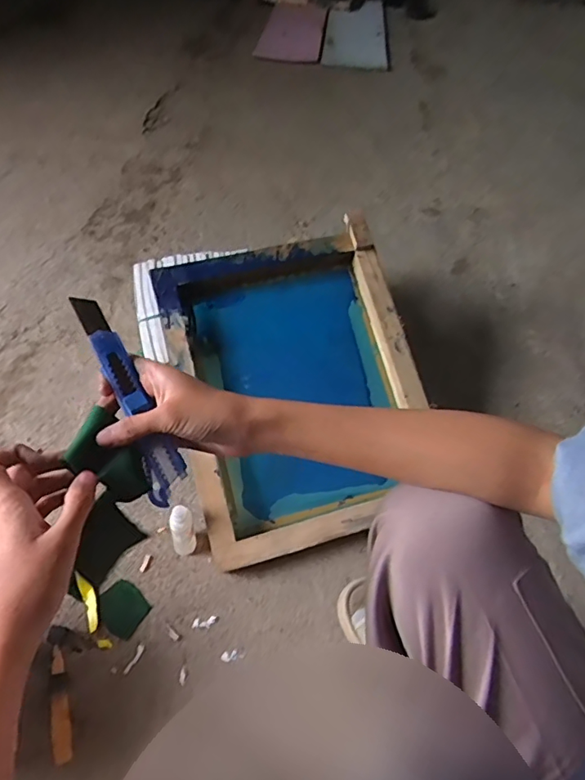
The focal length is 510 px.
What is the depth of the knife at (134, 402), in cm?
37.2
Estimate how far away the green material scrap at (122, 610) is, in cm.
69.5
